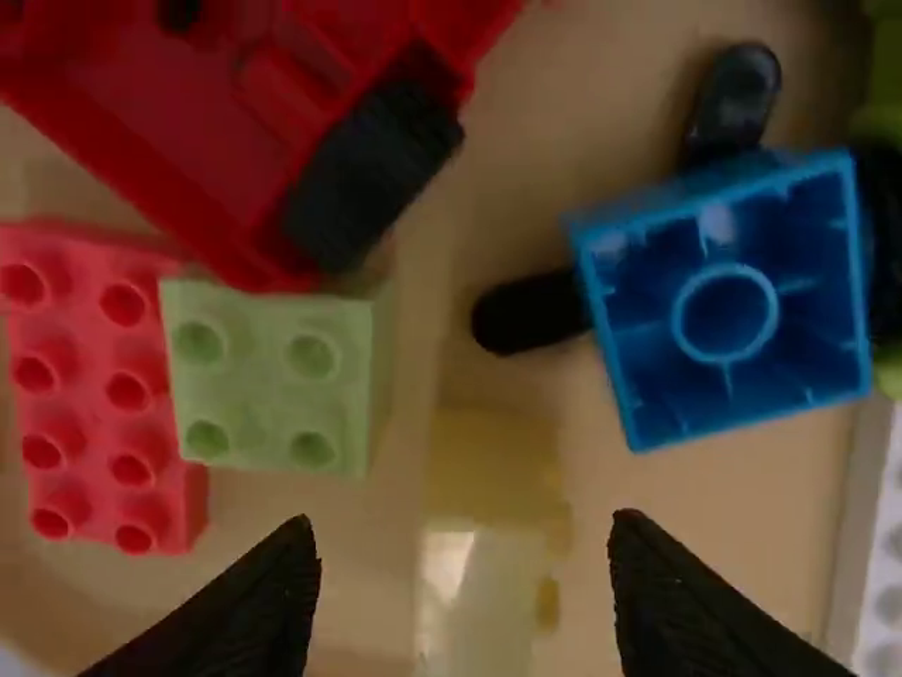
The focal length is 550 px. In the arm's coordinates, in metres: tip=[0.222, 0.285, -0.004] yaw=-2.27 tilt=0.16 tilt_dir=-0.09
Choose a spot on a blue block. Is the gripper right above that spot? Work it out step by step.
Blue block: pixel (825, 303)
Spot straight below the gripper: (465, 543)
Offset right in the image ≈ 0.048 m
Offset up in the image ≈ 0.044 m
Image right, in the arm's axes = (cos(yaw), sin(yaw)) = (cos(-2.27), sin(-2.27)) = (-0.644, -0.765)
Image up, in the arm's axes = (-sin(yaw), cos(yaw)) = (0.765, -0.644)
Move = offset right * image right + offset up * image up = 0.048 * (-0.644, -0.765) + 0.044 * (0.765, -0.644) = (0.003, -0.065) m
Goal = tip + move = (0.222, 0.285) + (0.003, -0.065) = (0.225, 0.220) m
Length of the move = sqrt(0.003^2 + (-0.065)^2) = 0.065 m
Lined up (within 0.02 m)? 0.065 >= 0.02, so no
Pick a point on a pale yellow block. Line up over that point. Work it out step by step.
Pale yellow block: pixel (495, 474)
Spot straight below the gripper: (465, 543)
Offset right in the image ≈ 0.005 m
Offset up in the image ≈ 0.013 m
Image right, in the arm's axes = (cos(yaw), sin(yaw)) = (cos(-2.27), sin(-2.27)) = (-0.644, -0.765)
Image up, in the arm's axes = (-sin(yaw), cos(yaw)) = (0.765, -0.644)
Move = offset right * image right + offset up * image up = 0.005 * (-0.644, -0.765) + 0.013 * (0.765, -0.644) = (0.007, -0.012) m
Goal = tip + move = (0.222, 0.285) + (0.007, -0.012) = (0.229, 0.273) m
Length of the move = sqrt(0.007^2 + (-0.012)^2) = 0.014 m
Already lined up (within 0.02 m)? 0.014 < 0.02, so yes
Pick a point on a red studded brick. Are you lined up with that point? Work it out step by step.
Red studded brick: pixel (106, 382)
Spot straight below the gripper: (465, 543)
Offset right in the image ≈ -0.065 m
Offset up in the image ≈ 0.025 m
Image right, in the arm's axes = (cos(yaw), sin(yaw)) = (cos(-2.27), sin(-2.27)) = (-0.644, -0.765)
Image up, in the arm's axes = (-sin(yaw), cos(yaw)) = (0.765, -0.644)
Move = offset right * image right + offset up * image up = -0.065 * (-0.644, -0.765) + 0.025 * (0.765, -0.644) = (0.061, 0.034) m
Goal = tip + move = (0.222, 0.285) + (0.061, 0.034) = (0.283, 0.319) m
Length of the move = sqrt(0.061^2 + 0.034^2) = 0.070 m
Lined up (within 0.02 m)? 0.070 >= 0.02, so no
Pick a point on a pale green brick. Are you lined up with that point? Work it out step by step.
Pale green brick: pixel (269, 374)
Spot straight below the gripper: (465, 543)
Offset right in the image ≈ -0.031 m
Offset up in the image ≈ 0.030 m
Image right, in the arm's axes = (cos(yaw), sin(yaw)) = (cos(-2.27), sin(-2.27)) = (-0.644, -0.765)
Image up, in the arm's axes = (-sin(yaw), cos(yaw)) = (0.765, -0.644)
Move = offset right * image right + offset up * image up = -0.031 * (-0.644, -0.765) + 0.030 * (0.765, -0.644) = (0.043, 0.004) m
Goal = tip + move = (0.222, 0.285) + (0.043, 0.004) = (0.265, 0.289) m
Length of the move = sqrt(0.043^2 + 0.004^2) = 0.043 m
Lined up (within 0.02 m)? 0.043 >= 0.02, so no
